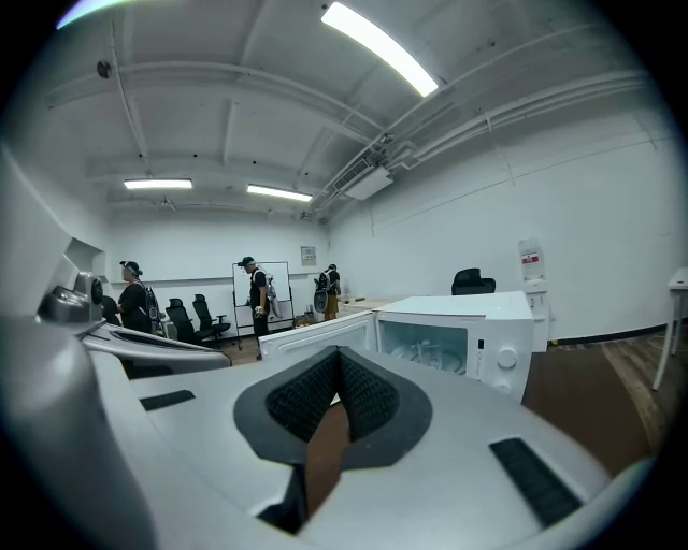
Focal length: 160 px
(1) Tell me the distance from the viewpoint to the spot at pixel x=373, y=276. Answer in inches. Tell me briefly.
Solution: The spot at pixel x=373, y=276 has a depth from the camera of 138.4 in.
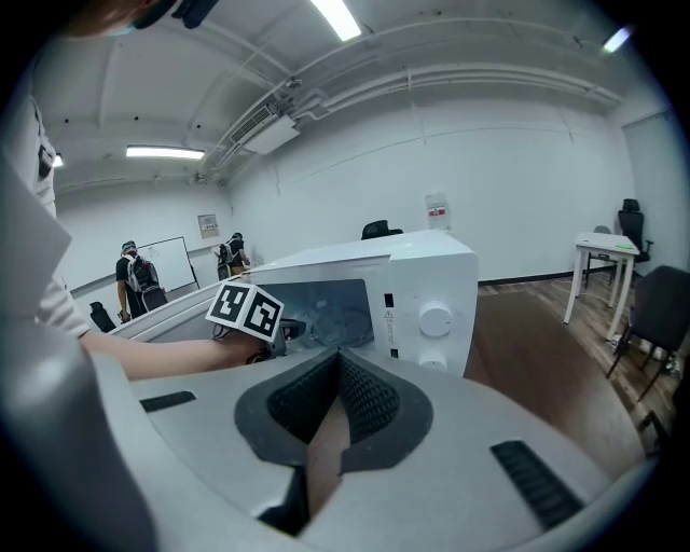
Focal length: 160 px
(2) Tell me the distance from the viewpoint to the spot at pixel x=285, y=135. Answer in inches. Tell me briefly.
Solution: The spot at pixel x=285, y=135 has a depth from the camera of 83.8 in.
